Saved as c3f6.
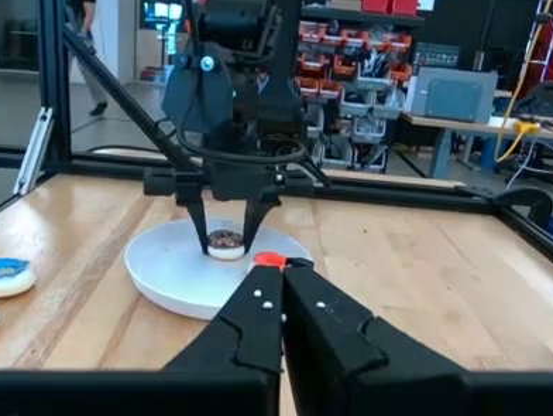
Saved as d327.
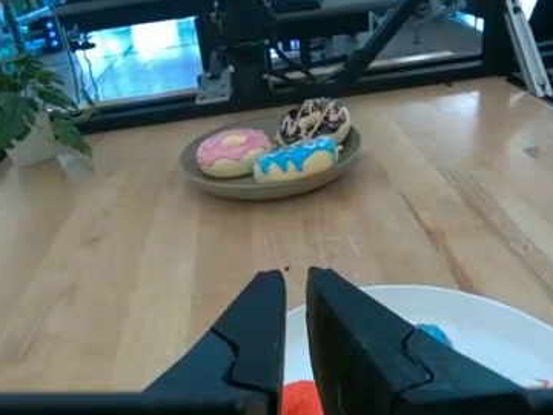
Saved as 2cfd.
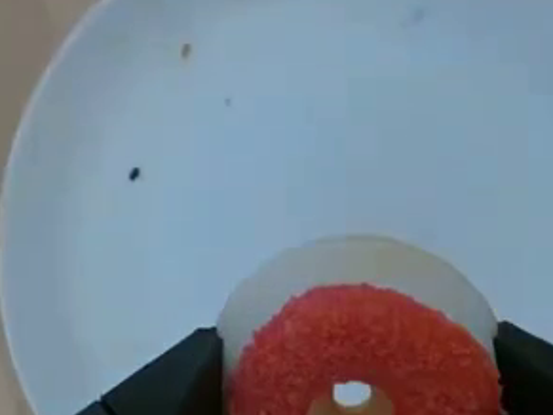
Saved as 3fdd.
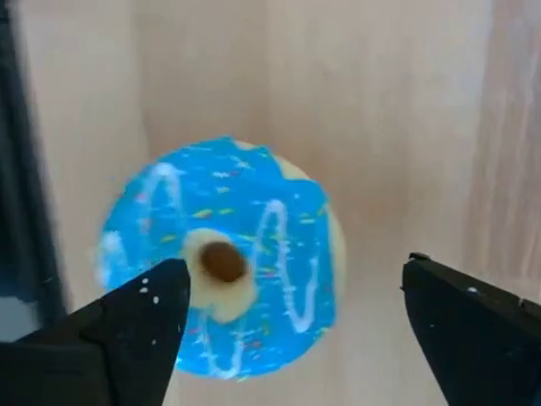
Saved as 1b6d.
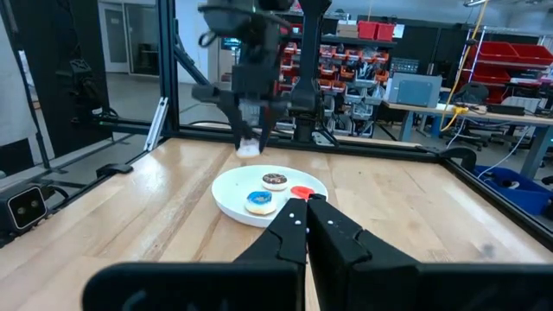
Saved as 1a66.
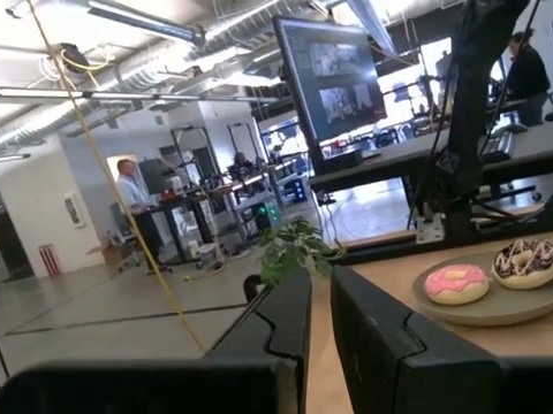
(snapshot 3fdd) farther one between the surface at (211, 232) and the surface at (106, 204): the surface at (106, 204)
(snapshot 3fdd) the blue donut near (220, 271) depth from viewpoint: 5 inches
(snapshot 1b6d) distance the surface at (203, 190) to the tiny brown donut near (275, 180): 5 inches
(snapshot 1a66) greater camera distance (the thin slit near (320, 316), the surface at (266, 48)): the surface at (266, 48)
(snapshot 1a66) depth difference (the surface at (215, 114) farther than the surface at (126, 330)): 90 inches
